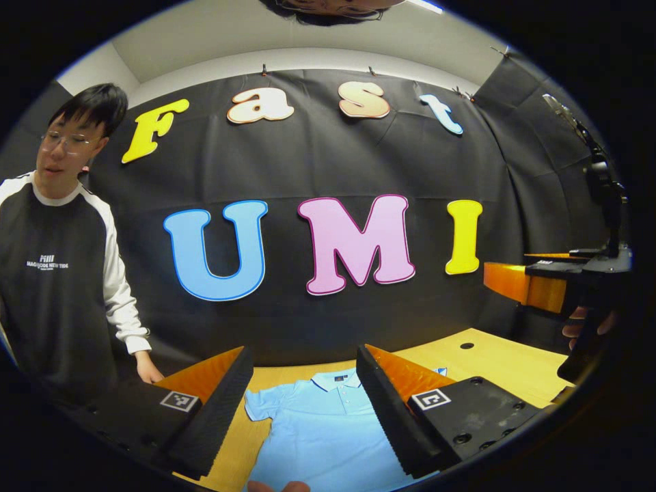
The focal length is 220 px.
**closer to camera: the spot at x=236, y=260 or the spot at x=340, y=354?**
spot at x=236, y=260

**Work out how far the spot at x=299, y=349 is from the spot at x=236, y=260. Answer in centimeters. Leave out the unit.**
39.1

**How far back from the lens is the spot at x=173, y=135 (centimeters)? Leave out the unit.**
54.5

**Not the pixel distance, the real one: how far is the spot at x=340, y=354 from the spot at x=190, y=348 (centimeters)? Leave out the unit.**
54.0

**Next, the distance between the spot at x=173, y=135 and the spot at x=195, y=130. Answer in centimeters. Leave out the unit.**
8.9

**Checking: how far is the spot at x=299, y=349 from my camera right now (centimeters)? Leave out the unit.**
66.2

